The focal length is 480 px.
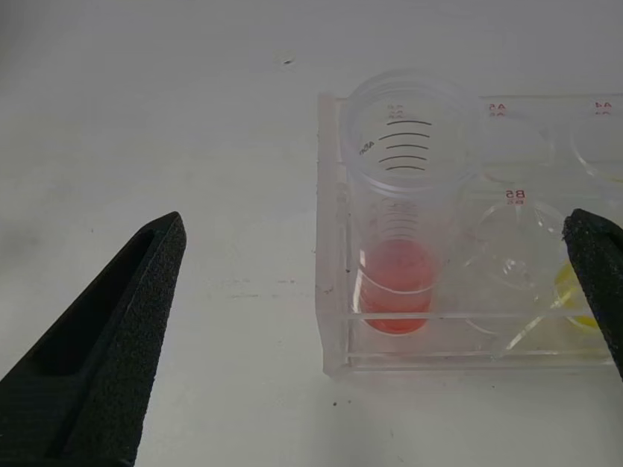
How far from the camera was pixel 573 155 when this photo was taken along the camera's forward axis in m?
0.243

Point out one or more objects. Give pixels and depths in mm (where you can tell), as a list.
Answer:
- white counter (90, 89): 290 mm
- clear rack (345, 350)

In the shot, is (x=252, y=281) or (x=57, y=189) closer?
(x=252, y=281)

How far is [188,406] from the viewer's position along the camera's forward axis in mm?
199

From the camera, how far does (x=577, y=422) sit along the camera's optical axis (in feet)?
0.604

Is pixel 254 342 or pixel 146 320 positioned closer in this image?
pixel 146 320

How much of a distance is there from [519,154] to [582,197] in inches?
1.50

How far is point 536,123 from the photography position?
0.837 ft

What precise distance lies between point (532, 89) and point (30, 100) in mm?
289

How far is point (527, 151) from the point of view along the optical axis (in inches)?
9.69

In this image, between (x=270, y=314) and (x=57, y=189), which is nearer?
(x=270, y=314)

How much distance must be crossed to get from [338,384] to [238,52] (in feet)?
0.675

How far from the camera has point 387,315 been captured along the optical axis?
192 millimetres

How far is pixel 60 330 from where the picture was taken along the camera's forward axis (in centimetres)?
8.3

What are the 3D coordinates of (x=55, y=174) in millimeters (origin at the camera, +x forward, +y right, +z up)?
(261, -134, 31)

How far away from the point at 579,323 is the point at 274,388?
0.418 ft

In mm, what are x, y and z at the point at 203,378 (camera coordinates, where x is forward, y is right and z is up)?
(204, -45, -61)

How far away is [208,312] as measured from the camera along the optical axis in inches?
8.59
